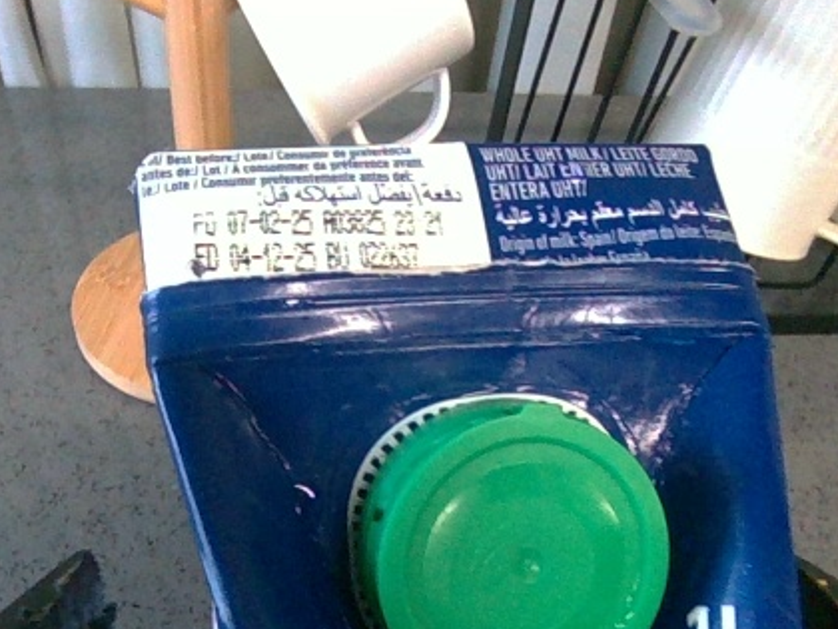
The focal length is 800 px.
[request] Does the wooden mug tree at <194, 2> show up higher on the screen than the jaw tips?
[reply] yes
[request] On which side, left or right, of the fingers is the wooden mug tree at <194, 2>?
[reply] left
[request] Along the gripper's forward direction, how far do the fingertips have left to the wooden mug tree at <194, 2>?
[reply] ~214 mm
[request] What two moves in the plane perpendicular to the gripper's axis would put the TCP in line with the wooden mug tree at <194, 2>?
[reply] 59 mm left, then 51 mm up
